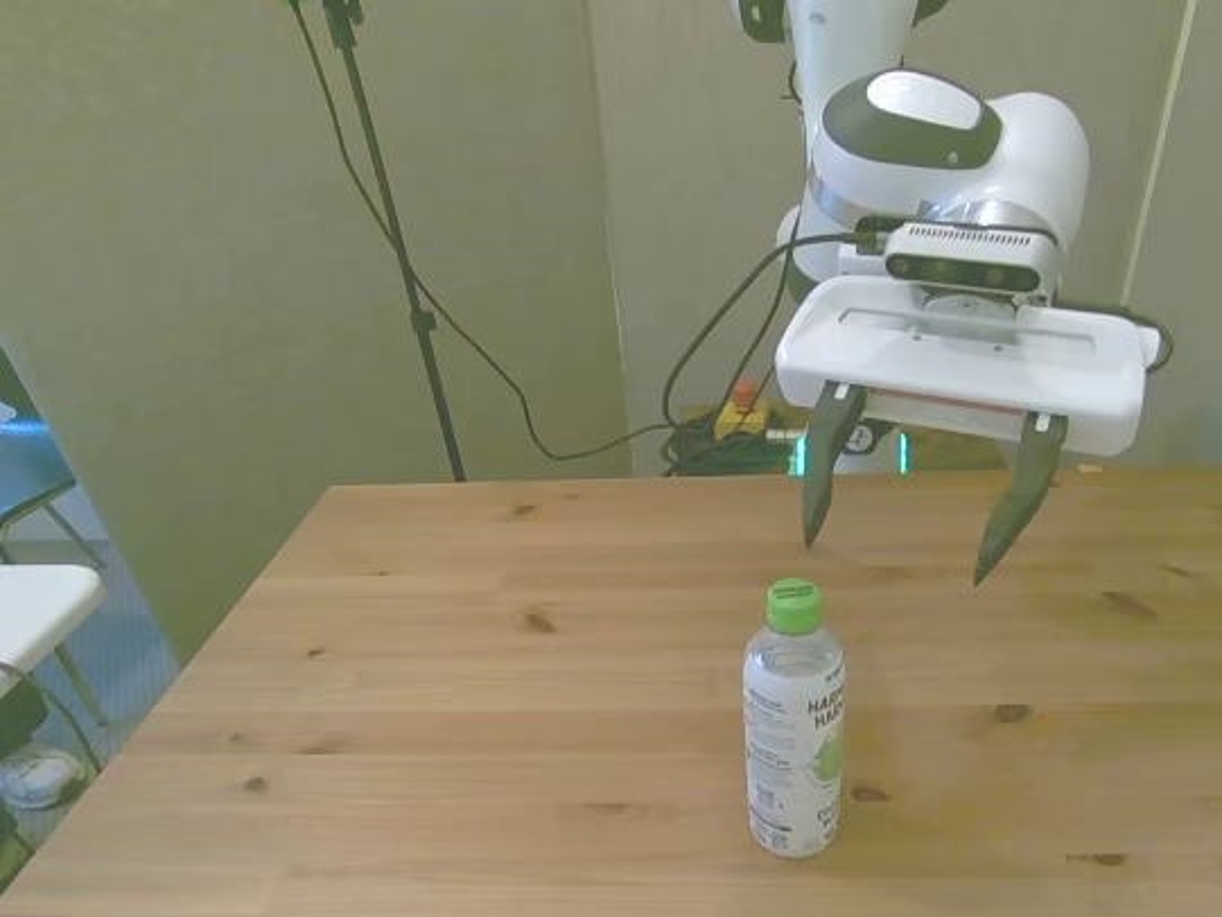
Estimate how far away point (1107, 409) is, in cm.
44.9
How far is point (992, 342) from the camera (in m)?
0.493
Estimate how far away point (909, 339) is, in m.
0.502
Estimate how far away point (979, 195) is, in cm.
52.4
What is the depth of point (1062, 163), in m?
0.538
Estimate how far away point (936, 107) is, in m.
0.522
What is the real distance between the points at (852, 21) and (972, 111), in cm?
19.5
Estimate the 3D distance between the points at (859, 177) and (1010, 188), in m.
0.089
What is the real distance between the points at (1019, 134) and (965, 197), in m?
0.062
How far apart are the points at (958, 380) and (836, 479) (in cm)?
8.5
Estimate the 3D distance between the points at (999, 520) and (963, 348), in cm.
11.3
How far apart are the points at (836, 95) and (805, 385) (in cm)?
18.3
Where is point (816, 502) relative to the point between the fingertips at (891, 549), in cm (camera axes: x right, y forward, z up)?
-3.6, 1.2, 2.5
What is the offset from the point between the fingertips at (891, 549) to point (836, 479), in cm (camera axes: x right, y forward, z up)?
-2.4, 2.9, 3.7
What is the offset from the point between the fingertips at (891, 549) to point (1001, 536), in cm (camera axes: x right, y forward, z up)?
5.1, -1.5, 0.7
